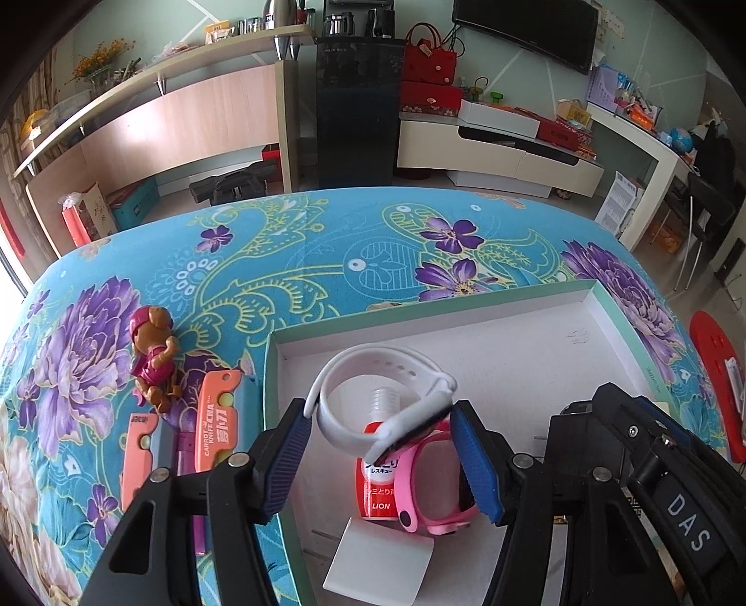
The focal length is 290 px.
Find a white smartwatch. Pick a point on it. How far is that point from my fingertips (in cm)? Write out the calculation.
Where the fingertips would meet: at (378, 403), depth: about 13.1 cm
White smartwatch: at (397, 362), depth: about 12.6 cm
Forward = object depth - fingertip depth = 12.6 - 13.1 = -0.5 cm
Right of the fingertips: about 0.9 cm
Down from the fingertips: about -2.0 cm
Total distance = sqrt(forward^2 + right^2 + down^2) = sqrt((-0.5)^2 + 0.9^2 + (-2.0)^2) = 2.2 cm
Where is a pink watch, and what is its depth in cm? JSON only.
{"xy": [410, 516], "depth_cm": 10.8}
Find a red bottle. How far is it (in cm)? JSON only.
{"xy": [374, 482], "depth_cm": 12.5}
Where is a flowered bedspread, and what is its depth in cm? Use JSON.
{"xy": [237, 272], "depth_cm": 22.9}
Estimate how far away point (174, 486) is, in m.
0.057
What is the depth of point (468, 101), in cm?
98.1
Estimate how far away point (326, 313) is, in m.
0.214
